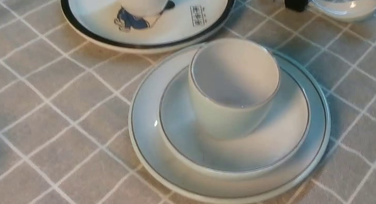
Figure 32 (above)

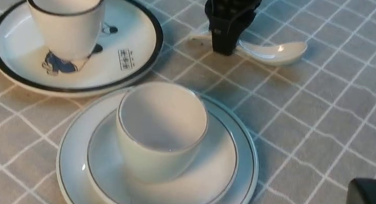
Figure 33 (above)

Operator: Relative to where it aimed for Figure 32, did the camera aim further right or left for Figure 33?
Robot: right
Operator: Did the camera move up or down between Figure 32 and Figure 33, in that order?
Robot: up
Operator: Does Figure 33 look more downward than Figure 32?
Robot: no
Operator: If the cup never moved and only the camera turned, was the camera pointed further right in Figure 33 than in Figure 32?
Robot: yes
